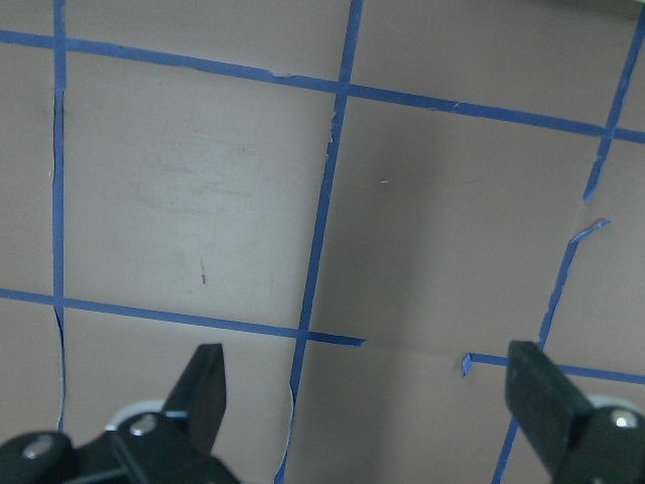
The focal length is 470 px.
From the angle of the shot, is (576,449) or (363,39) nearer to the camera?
(576,449)

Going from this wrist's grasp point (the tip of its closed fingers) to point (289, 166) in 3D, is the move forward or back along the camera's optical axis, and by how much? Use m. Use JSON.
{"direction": "forward", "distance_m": 0.260}

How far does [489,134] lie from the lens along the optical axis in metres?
0.415

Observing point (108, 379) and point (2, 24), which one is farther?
point (108, 379)

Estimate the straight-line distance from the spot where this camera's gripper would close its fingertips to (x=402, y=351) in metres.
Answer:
0.329

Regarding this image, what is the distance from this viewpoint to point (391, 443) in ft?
1.657

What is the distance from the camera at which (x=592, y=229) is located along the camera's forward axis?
441 millimetres

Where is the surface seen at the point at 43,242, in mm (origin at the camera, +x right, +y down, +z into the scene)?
(-266, 2, 436)

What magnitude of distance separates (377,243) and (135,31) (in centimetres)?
27.4

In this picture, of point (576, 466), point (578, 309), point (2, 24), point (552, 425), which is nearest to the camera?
point (576, 466)

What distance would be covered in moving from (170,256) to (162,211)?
0.143 feet

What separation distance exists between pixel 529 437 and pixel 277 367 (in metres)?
0.374

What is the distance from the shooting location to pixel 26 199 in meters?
0.424

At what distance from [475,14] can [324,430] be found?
422mm

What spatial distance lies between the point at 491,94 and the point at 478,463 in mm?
386

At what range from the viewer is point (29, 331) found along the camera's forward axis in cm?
46.2

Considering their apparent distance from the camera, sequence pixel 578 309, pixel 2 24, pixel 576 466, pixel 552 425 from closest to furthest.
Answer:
pixel 576 466, pixel 552 425, pixel 2 24, pixel 578 309

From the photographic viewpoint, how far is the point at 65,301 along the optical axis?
1.488 feet

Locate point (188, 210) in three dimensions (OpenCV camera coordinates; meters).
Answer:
(-0.129, -0.027, 0.428)

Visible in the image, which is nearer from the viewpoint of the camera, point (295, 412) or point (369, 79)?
point (369, 79)

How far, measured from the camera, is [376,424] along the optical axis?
49.8cm

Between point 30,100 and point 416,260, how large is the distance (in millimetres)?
368

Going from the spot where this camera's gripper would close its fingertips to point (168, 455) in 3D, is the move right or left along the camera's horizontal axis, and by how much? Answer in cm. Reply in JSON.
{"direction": "left", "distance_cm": 4.2}

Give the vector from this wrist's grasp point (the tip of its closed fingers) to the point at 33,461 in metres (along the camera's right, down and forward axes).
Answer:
(-0.067, 0.003, -0.071)

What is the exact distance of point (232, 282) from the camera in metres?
0.449

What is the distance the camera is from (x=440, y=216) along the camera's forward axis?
43.5 centimetres

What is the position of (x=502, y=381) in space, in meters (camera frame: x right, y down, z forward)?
(0.177, 0.146, 0.486)
